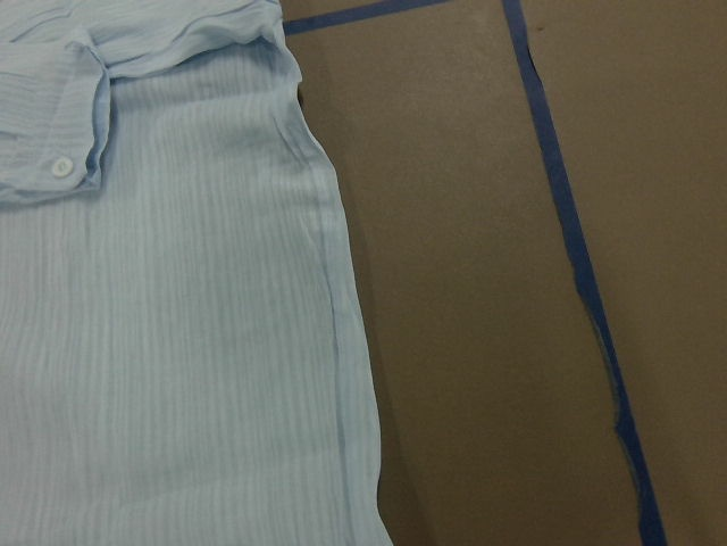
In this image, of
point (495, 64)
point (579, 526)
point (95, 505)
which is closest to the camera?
point (579, 526)

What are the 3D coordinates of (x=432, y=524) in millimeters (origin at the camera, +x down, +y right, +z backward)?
(112, 30, -233)

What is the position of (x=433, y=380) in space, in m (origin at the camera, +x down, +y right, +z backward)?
(0.052, 0.033, -0.251)

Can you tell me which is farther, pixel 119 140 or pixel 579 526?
pixel 119 140

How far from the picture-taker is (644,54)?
0.286m

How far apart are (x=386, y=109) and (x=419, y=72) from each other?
0.030m

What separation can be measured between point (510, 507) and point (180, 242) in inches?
8.32

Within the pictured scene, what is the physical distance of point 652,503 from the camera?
0.224m

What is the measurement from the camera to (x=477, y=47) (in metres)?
0.301

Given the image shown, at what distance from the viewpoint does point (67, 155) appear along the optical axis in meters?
0.307

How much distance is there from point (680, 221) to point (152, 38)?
0.321m

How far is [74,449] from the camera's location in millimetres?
261

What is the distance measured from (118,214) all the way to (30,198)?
0.058 metres

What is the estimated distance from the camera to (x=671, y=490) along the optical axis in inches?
8.85

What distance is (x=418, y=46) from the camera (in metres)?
0.306

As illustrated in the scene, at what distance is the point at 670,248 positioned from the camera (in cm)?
25.4

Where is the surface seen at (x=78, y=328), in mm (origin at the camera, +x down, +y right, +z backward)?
(30, -152, -280)

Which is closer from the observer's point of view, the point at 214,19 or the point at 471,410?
the point at 471,410

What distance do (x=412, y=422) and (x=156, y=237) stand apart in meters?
0.170

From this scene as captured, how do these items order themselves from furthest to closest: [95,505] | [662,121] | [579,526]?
1. [662,121]
2. [95,505]
3. [579,526]

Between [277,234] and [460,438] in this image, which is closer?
[460,438]

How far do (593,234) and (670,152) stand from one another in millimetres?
61

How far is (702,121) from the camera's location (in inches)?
10.68
